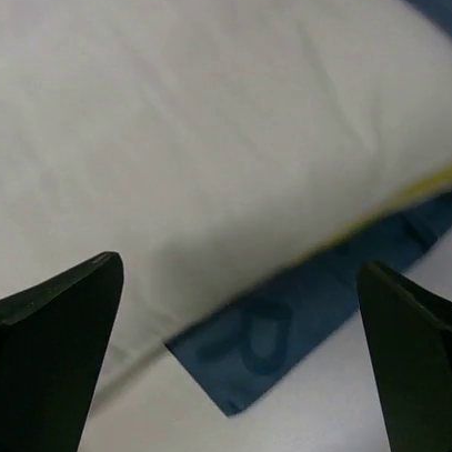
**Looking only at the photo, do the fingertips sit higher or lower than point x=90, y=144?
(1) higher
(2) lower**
2

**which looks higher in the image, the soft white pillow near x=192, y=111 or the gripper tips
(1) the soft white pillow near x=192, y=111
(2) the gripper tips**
1

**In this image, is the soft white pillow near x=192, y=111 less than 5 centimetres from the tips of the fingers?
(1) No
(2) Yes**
1

